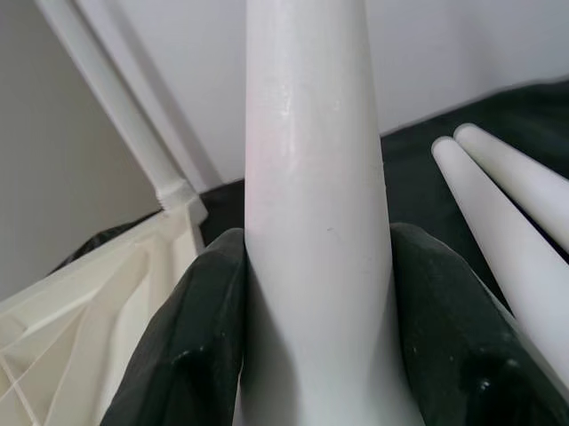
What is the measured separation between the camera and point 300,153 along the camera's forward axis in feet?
0.254

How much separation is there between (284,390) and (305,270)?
23 millimetres

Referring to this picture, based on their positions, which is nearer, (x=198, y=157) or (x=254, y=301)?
(x=254, y=301)

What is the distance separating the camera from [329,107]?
7.9 centimetres

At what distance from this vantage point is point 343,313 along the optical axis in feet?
0.231

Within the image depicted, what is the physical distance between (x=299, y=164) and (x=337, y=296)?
28 millimetres

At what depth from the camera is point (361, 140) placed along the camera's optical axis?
0.079 meters

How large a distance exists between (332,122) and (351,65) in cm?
1.6

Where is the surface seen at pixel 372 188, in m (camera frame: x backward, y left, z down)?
(-0.078, -0.019, -0.004)

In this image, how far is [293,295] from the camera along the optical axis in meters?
0.072

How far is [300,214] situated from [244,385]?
3.7cm

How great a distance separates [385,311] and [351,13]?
6.8 cm

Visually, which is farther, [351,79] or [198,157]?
[198,157]

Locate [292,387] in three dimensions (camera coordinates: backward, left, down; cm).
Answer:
(-6.9, -0.1, 3.5)

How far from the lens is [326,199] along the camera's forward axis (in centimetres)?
7.5

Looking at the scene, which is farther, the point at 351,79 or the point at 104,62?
the point at 104,62

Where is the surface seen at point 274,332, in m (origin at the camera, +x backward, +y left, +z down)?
(-0.072, 0.002, 0.025)

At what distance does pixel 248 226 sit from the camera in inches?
3.23

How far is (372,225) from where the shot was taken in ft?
0.248

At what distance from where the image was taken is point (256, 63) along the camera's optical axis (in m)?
0.087
